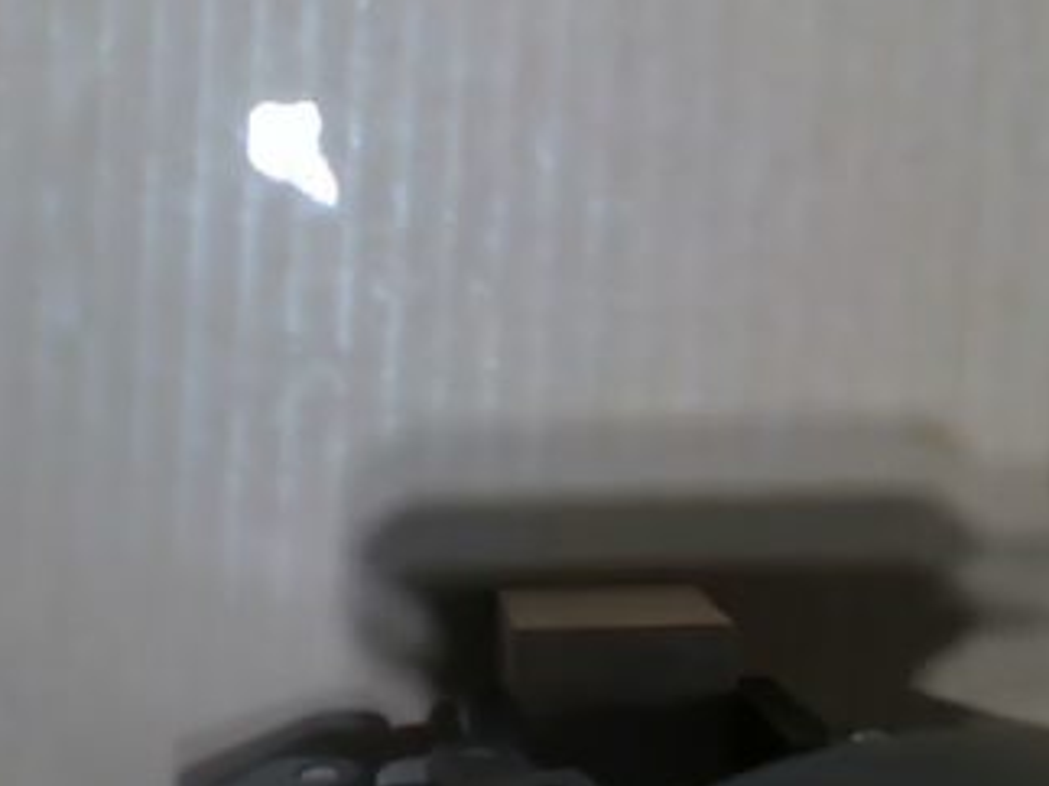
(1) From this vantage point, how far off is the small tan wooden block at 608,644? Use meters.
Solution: 0.191 m
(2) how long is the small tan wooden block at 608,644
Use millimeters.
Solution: 30 mm
